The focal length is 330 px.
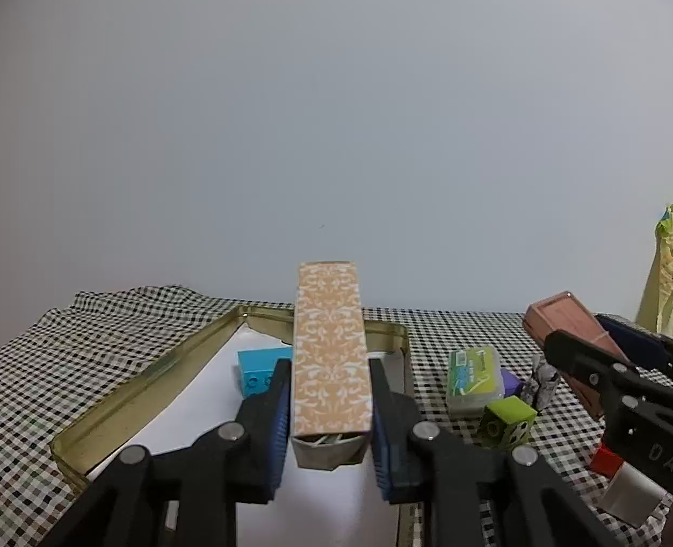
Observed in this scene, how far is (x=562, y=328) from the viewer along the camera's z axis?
0.159m

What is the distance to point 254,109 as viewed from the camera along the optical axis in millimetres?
454

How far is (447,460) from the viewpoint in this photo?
0.202 feet

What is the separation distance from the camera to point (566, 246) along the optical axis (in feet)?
1.682

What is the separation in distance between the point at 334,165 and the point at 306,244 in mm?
129

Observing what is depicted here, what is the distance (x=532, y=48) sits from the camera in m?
0.412

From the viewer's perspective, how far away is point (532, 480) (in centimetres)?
5.0

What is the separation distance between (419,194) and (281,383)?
0.458 metres

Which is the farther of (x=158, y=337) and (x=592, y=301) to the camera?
(x=592, y=301)

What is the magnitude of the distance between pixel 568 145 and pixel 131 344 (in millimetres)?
752

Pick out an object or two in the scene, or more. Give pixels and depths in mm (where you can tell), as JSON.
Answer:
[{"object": "long orange patterned box", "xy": [332, 359], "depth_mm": 104}, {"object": "green cube", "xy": [506, 423], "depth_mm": 189}, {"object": "blue toy brick", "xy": [257, 372]}, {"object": "purple block", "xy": [512, 383], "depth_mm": 260}, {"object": "shallow gold tin tray", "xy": [144, 391], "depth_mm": 218}, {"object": "green-labelled clear case", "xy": [474, 380]}]

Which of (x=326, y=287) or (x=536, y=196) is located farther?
(x=536, y=196)

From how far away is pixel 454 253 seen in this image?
0.526m

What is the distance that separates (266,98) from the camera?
0.451m

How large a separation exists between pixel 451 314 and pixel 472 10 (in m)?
0.538

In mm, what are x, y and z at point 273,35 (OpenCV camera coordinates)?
(-99, -383, 424)

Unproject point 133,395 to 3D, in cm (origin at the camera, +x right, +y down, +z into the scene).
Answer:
(-15.5, 9.3, 20.6)

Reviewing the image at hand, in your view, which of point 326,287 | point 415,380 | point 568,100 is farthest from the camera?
point 568,100
